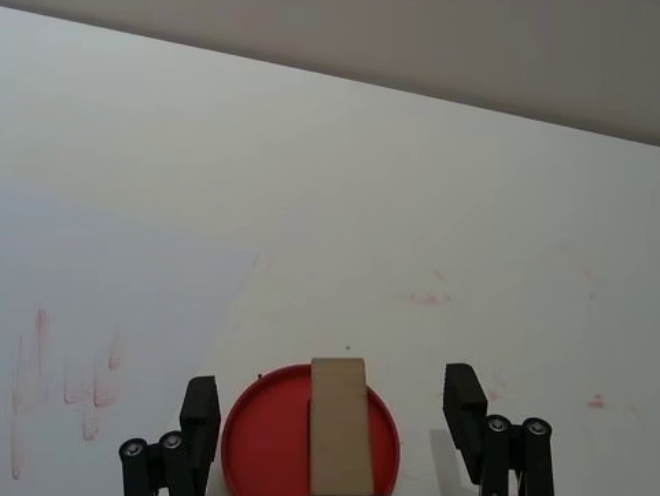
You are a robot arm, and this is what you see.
Point 426,484 lies at roughly 19.8 centimetres from the camera.
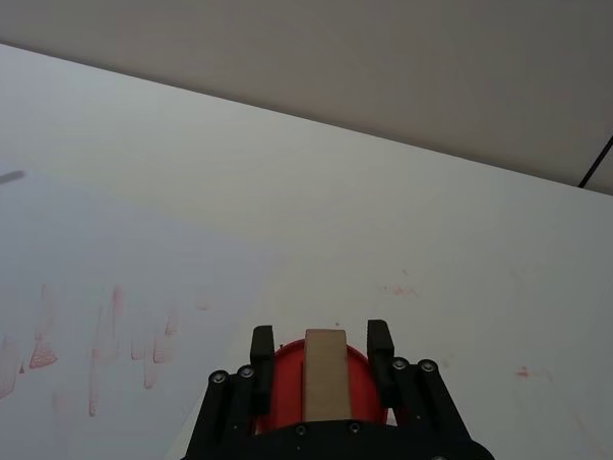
The paper at 139,245 lies at roughly 25.9 centimetres from the camera.
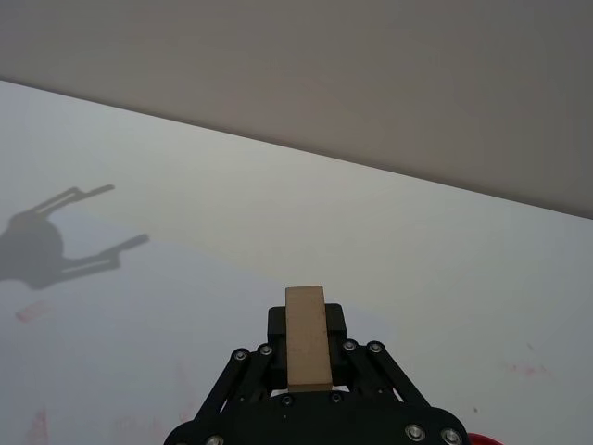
The light-tan wooden block at 308,338 lies at roughly 14.6 centimetres from the camera.
